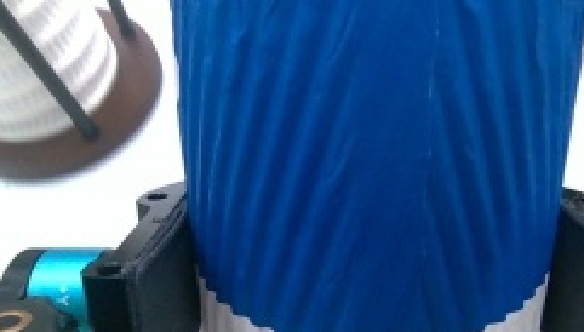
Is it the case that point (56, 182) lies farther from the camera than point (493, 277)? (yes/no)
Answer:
yes
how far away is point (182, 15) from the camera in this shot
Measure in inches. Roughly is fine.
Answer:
3in
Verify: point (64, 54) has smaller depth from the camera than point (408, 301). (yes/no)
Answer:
no
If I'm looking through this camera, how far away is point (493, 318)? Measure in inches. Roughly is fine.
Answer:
3in
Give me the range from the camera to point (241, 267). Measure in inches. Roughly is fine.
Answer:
3in
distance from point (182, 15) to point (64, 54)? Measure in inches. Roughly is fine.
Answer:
7in
